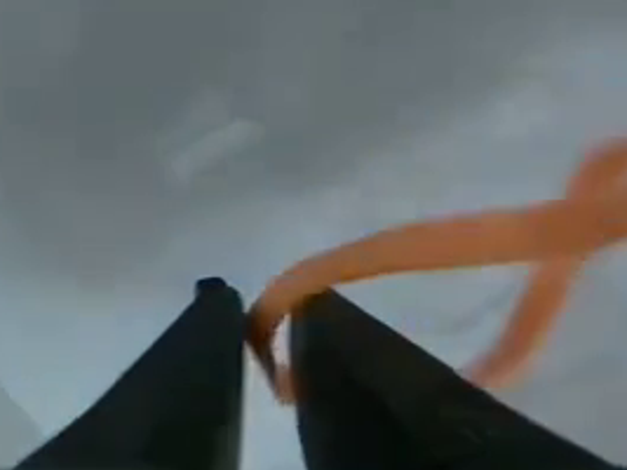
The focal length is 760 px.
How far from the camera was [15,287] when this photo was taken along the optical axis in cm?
14.5

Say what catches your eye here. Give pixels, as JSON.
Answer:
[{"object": "orange band", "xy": [470, 247]}]

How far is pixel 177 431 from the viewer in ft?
0.209

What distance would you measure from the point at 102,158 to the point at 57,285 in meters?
0.030

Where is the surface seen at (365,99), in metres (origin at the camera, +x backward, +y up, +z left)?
(-0.124, 0.022, -0.008)

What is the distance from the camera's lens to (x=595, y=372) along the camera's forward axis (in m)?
0.150

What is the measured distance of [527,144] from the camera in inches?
5.01

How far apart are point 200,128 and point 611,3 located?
0.214 ft

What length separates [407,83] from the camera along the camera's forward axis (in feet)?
0.402

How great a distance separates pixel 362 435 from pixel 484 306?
0.074m

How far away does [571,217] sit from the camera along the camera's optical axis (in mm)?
134

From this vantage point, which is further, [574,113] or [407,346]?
[574,113]

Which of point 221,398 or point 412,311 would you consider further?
point 412,311

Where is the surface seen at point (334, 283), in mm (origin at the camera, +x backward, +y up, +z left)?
(-142, -9, -3)

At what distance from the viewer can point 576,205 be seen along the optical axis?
13.2cm

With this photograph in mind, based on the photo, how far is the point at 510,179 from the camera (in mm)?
131

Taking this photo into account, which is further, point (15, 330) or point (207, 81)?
point (15, 330)

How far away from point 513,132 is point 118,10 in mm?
66
